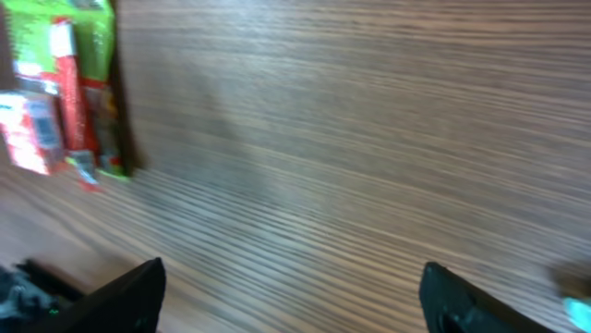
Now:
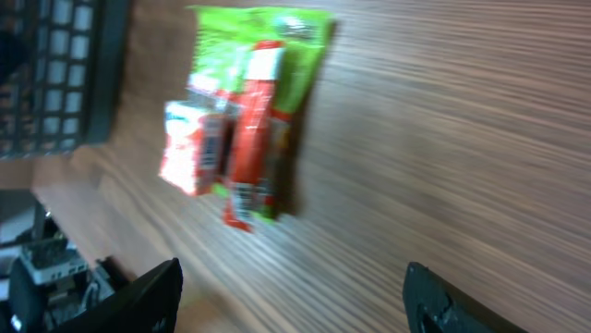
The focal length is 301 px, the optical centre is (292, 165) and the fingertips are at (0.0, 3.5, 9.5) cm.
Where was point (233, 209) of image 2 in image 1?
[84, 176]
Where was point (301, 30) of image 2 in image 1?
[87, 1]
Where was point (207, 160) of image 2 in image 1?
[44, 140]
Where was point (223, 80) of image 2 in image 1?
[42, 62]
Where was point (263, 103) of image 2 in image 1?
[72, 77]
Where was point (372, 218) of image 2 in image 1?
[191, 152]
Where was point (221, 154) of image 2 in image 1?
[59, 132]
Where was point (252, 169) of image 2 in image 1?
[84, 137]
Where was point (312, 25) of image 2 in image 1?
out of view
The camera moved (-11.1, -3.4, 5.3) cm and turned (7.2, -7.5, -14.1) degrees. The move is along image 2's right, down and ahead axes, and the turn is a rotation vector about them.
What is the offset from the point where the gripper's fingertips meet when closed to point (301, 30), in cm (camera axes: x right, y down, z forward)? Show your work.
Same point in image 1: (87, 1)
Lens distortion: small
Corrected for the turn = (87, 1) rotated by (-7.2, 7.5, 14.1) degrees = (185, 21)
Parallax in x = 185 - 301 = -116 px
Pixels from centre = 185 - 292 = -107 px
Depth = (focal length * move right - pixels from centre * move ahead) / parallax = (301 * (-11.1) - (-107) * 5.3) / (-116) = (-3341.1 - (-567.1)) / (-116) = -2774 / (-116) = 23.9 cm
Right of the camera = (x - centre x) * depth / focal length = (301 - 292) * 23.9 / 301 = 0.7 cm
Down from the camera = (y - centre y) * depth / focal length = (30 - 165) * 23.9 / 301 = -10.7 cm
Offset = (right, down, depth) - fingertips = (0.7, -10.7, 23.9) - (0.0, 3.5, 9.5) = (0.7, -14.2, 14.4) cm
Between the fingers? no
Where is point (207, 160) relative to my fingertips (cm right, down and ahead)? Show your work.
Same point in image 1: (44, 140)
Lens distortion: small
Corrected for the turn = (44, 140) rotated by (-7.2, 7.5, 14.1) degrees = (114, 129)
Parallax in x = 114 - 207 = -93 px
Pixels from centre = 114 - 292 = -178 px
Depth = (focal length * move right - pixels from centre * move ahead) / parallax = (301 * (-11.1) - (-178) * 5.3) / (-93) = (-3341.1 - (-943.4)) / (-93) = -2397.7 / (-93) = 25.8 cm
Right of the camera = (x - centre x) * depth / focal length = (207 - 292) * 25.8 / 301 = -7.3 cm
Down from the camera = (y - centre y) * depth / focal length = (160 - 165) * 25.8 / 301 = -0.4 cm
Offset = (right, down, depth) - fingertips = (-7.3, -0.4, 25.8) - (0.0, 3.5, 9.5) = (-7.3, -3.9, 16.3) cm
Between the fingers? no
